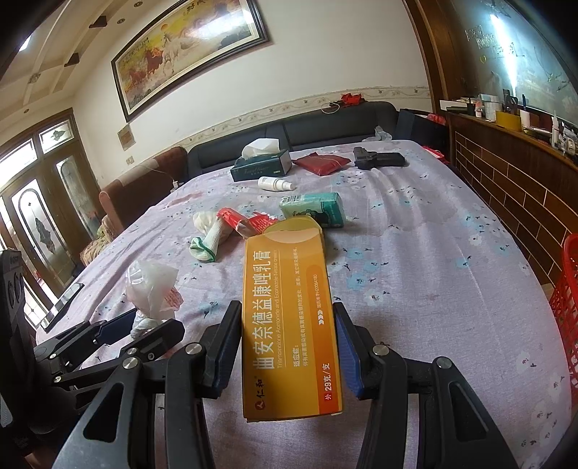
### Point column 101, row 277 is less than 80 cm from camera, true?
Yes.

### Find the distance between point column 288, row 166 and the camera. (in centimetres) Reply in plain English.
Point column 288, row 166 is at a depth of 54.8 cm.

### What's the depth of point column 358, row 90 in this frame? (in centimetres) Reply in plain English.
The distance from the camera to point column 358, row 90 is 132.2 cm.

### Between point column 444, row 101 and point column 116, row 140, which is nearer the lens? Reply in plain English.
Checking point column 116, row 140 against point column 444, row 101, the one with less depth is point column 444, row 101.

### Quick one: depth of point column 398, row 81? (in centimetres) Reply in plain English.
Judging by eye, point column 398, row 81 is 117.1 cm from the camera.

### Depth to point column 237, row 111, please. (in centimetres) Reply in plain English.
The camera depth at point column 237, row 111 is 167.0 cm.

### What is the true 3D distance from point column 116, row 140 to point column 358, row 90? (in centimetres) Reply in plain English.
Taking depth into account, point column 116, row 140 and point column 358, row 90 are 298.2 cm apart.

